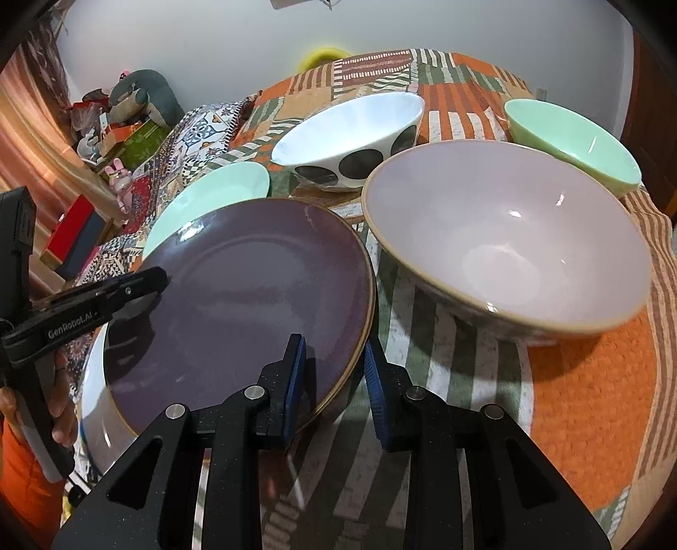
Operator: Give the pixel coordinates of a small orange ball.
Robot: This image doesn't seem to have a small orange ball in it.
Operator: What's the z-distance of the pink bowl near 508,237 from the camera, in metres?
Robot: ~0.132 meters
